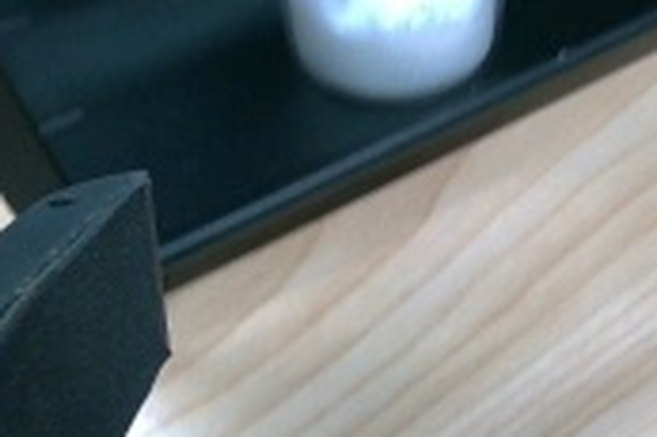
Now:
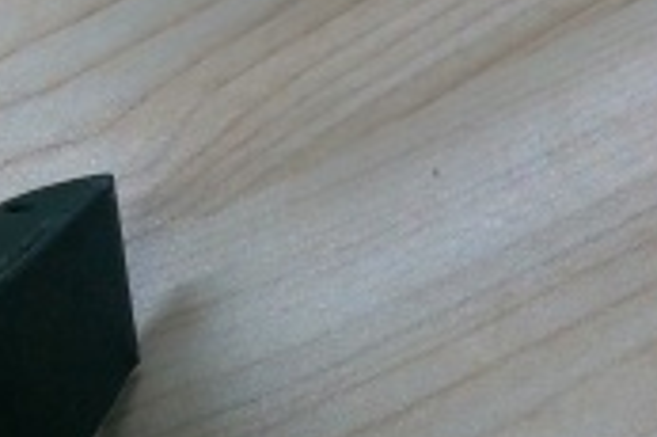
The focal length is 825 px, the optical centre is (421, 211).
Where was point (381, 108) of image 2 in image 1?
out of view
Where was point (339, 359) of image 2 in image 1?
out of view
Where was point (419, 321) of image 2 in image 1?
out of view
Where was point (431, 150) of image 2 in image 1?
out of view
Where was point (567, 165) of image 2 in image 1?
out of view
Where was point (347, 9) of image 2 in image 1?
out of view
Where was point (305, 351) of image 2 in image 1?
out of view
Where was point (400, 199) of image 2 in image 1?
out of view
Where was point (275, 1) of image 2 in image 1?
out of view
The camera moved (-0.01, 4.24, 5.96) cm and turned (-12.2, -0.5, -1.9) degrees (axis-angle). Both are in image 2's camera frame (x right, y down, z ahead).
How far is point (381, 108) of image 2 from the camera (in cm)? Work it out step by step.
In image 1: out of view, so can't triangulate
Depth by eye ≈ 11.3 cm
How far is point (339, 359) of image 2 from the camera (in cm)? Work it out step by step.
In image 1: out of view, so can't triangulate
Depth by eye ≈ 9.8 cm
